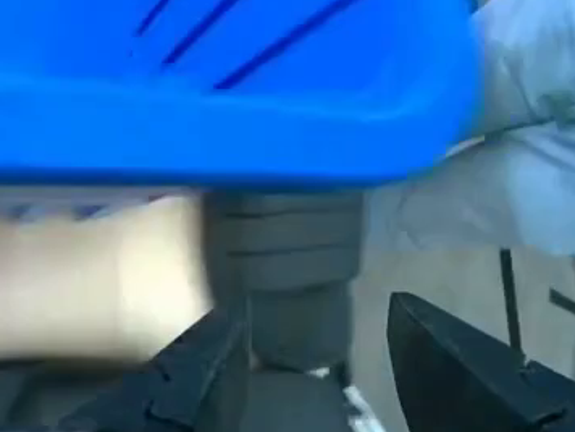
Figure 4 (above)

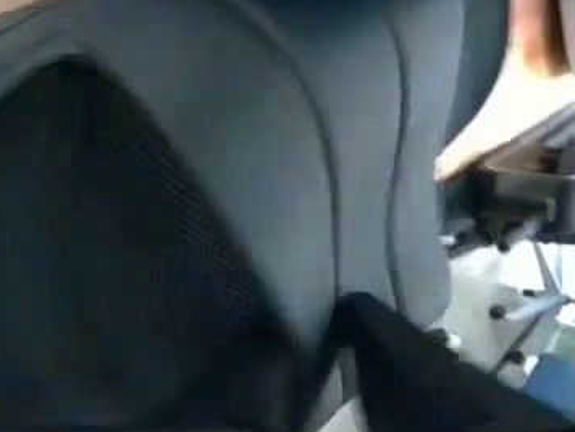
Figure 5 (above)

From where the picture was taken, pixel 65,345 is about 98 millimetres away.
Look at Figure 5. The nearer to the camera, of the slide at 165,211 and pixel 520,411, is pixel 520,411.
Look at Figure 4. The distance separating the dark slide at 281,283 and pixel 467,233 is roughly 584 millimetres.
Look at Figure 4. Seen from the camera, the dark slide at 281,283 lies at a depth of 320 millimetres.
